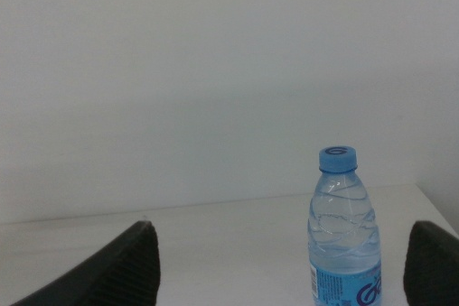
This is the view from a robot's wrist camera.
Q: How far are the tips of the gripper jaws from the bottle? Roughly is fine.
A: 244 millimetres
